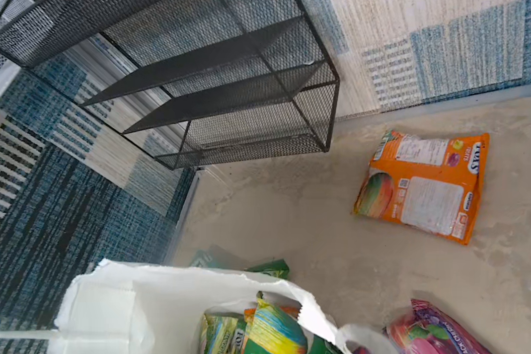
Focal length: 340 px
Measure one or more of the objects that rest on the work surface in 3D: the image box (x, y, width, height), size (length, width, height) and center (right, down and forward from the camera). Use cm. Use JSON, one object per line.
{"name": "orange snack bag", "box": [353, 130, 137, 115], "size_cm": [14.0, 12.7, 4.0], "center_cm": [20.5, 0.6, 42.9]}

